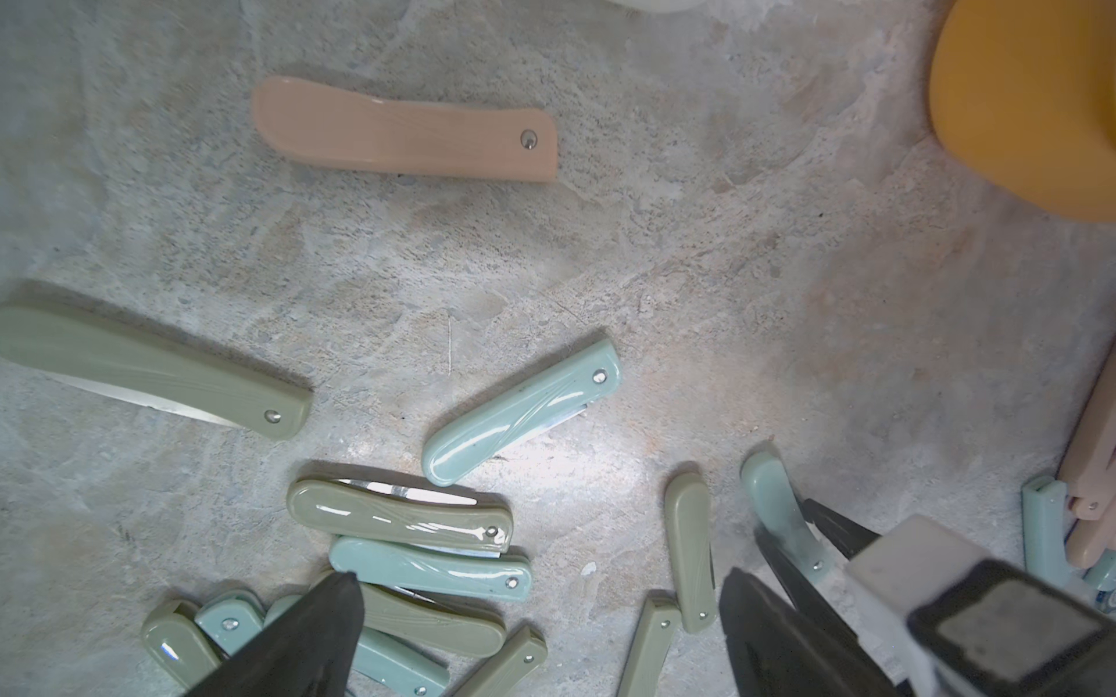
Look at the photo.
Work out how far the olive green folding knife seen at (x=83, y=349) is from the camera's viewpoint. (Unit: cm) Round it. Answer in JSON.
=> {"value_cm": 13}
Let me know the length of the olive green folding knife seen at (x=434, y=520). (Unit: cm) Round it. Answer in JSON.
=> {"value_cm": 10}
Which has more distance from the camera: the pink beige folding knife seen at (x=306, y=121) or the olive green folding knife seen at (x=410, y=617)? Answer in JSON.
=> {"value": "olive green folding knife"}
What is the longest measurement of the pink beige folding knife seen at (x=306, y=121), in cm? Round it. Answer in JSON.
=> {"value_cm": 10}
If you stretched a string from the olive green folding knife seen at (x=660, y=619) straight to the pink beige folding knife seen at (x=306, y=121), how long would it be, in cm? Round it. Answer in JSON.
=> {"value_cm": 27}
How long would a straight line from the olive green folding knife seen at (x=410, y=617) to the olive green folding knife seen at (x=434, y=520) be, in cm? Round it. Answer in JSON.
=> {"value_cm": 5}
